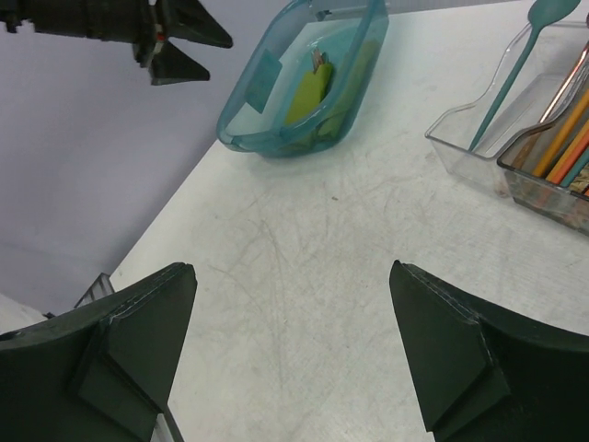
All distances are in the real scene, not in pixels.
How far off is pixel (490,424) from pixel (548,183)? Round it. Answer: 26 centimeters
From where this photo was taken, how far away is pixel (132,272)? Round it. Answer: 69 centimeters
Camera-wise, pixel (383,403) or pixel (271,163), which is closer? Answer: Pixel (383,403)
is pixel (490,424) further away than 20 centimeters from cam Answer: No
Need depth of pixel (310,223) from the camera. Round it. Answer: 49 centimeters
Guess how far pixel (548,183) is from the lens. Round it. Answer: 27 centimeters
